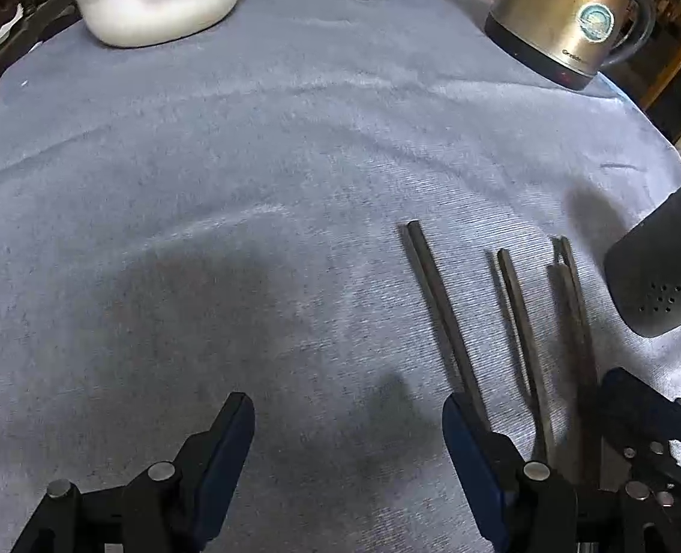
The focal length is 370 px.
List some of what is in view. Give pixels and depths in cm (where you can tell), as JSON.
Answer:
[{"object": "grey tablecloth", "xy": [203, 206], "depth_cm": 17.6}, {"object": "dark holder", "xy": [677, 272]}, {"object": "brass kettle", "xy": [569, 14]}, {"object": "white basin", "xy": [161, 2]}]

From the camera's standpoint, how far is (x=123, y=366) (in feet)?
0.436

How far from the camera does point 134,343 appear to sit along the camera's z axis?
138 millimetres

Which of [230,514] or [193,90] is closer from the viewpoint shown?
[230,514]

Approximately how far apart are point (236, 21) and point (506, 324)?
0.343m

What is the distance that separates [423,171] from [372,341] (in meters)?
0.111

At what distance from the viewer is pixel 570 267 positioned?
198mm

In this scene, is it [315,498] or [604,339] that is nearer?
[315,498]

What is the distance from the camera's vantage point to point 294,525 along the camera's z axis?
0.116m

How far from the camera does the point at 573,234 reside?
213 mm

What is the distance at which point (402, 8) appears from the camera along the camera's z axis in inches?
13.87

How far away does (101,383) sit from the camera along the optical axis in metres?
0.128

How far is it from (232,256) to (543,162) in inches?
9.22

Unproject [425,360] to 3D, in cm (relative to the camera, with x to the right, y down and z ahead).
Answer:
(3.7, 3.7, 15.5)

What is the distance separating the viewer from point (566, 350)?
169 mm

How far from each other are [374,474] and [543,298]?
13.1cm

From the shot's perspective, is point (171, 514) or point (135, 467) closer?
point (171, 514)

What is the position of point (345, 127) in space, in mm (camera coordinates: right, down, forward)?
(3, -94, 219)
